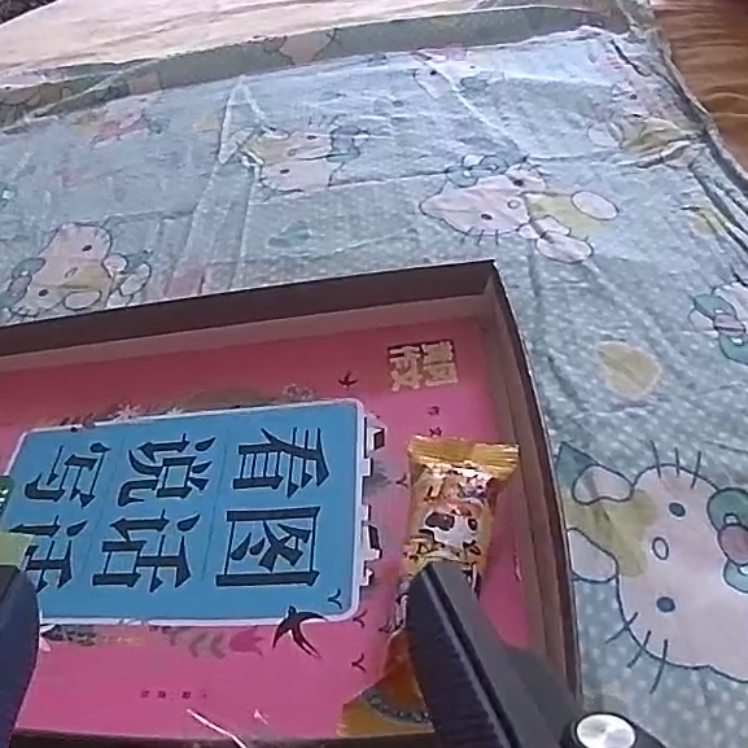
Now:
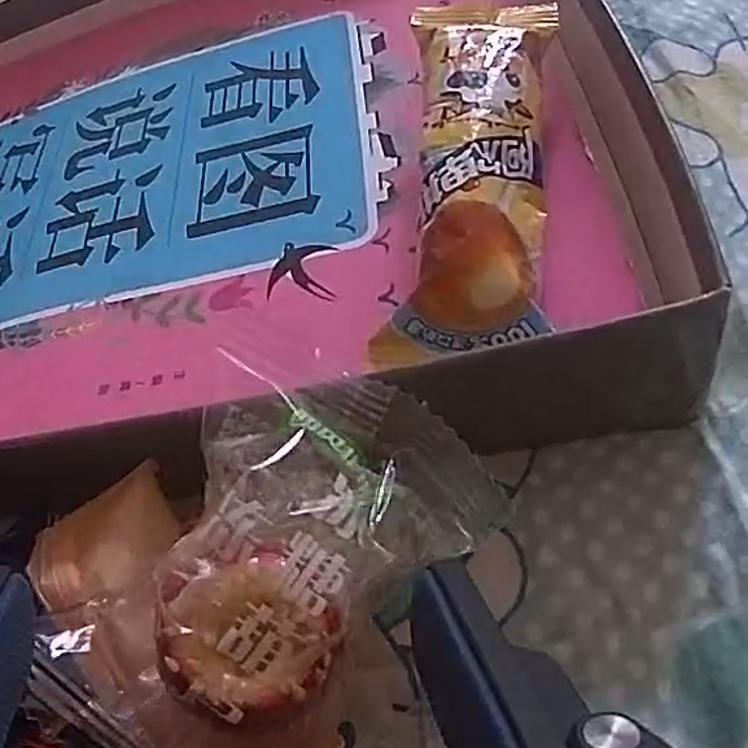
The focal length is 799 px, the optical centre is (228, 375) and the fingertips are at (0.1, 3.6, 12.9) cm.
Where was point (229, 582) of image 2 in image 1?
out of view
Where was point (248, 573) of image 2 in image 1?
out of view
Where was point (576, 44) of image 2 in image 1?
[526, 479]
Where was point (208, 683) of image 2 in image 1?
out of view
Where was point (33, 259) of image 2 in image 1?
[89, 571]
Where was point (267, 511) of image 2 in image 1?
out of view
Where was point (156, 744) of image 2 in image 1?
out of view
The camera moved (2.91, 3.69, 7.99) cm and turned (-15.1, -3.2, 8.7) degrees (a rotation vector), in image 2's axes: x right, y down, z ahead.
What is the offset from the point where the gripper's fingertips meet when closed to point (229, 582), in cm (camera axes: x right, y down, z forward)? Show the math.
In image 1: out of view, so can't triangulate
Depth by eye ≈ 12.2 cm
Right of the camera = (x − centre x) × depth / focal length = (229 − 228) × 12.2 / 799 = 0.0 cm
Down from the camera = (y − centre y) × depth / focal length = (582 − 375) × 12.2 / 799 = 3.2 cm
Offset = (right, down, depth) − fingertips = (0.0, 3.2, 12.2) − (0.1, 3.6, 12.9) = (-0.1, -0.4, -0.7) cm
If I closed now, would that point be between the fingertips? yes
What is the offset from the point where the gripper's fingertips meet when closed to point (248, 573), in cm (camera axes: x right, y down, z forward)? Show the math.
In image 1: out of view, so can't triangulate
Depth by eye ≈ 12.2 cm
Right of the camera = (x − centre x) × depth / focal length = (248 − 228) × 12.2 / 799 = 0.3 cm
Down from the camera = (y − centre y) × depth / focal length = (573 − 375) × 12.2 / 799 = 3.0 cm
Offset = (right, down, depth) − fingertips = (0.3, 3.0, 12.2) − (0.1, 3.6, 12.9) = (0.2, -0.6, -0.7) cm
If I closed now, would that point be between the fingertips? yes
